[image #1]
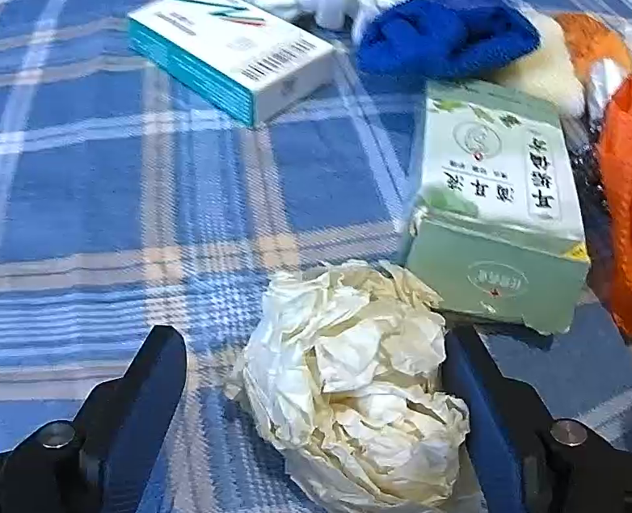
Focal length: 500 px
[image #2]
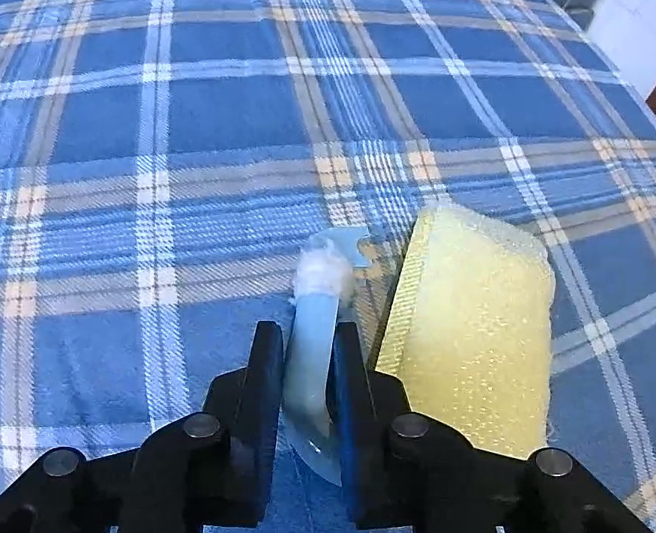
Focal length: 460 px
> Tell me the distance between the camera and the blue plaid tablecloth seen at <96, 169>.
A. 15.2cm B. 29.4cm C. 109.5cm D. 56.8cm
A
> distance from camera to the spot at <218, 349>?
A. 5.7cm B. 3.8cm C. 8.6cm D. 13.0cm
D
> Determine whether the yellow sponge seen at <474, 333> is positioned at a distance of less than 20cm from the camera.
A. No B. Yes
B
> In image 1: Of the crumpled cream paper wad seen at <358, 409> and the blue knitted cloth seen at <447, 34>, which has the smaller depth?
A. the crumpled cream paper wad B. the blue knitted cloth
A
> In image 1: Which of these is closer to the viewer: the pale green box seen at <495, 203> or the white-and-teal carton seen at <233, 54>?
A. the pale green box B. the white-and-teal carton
A
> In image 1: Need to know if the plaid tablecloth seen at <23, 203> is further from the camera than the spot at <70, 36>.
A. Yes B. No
B
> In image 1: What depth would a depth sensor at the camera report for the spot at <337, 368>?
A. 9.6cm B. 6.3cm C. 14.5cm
A
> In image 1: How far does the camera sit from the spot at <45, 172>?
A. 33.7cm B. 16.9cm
B
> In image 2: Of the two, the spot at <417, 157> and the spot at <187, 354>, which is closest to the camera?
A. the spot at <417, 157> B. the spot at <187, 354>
B
